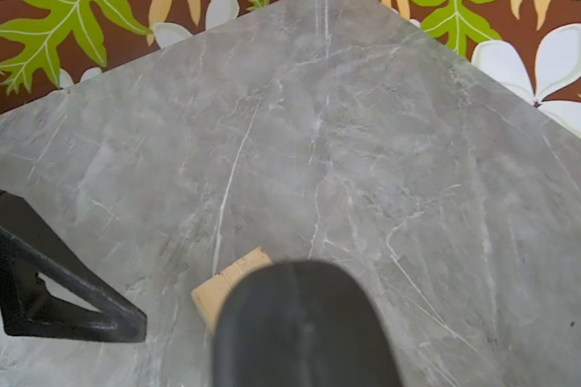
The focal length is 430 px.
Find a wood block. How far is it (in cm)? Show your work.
Pixel: (204, 291)
Edges: (200, 314), (257, 248)
Apparent size = sqrt((257 - 200)^2 + (314 - 248)^2) = 87 px
Real size ≈ 7.9 cm
Distance = focal length * real size / apparent size = 430 * 7.9 / 87 = 39.0 cm
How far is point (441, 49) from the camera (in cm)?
65.9
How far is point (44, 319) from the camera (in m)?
0.20
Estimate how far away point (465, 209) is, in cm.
48.7
